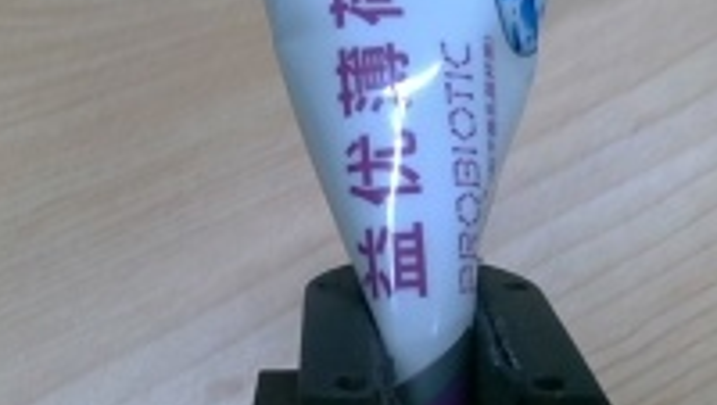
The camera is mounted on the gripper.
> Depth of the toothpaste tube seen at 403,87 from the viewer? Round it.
The depth is 3in.
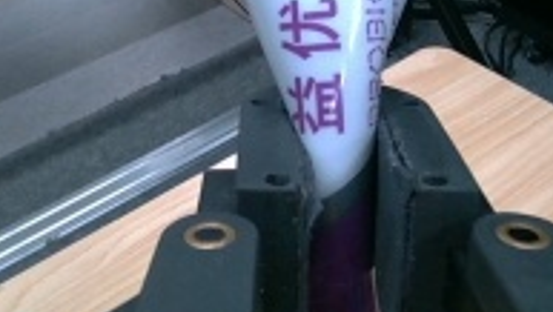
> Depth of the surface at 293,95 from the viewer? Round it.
The depth is 3in.
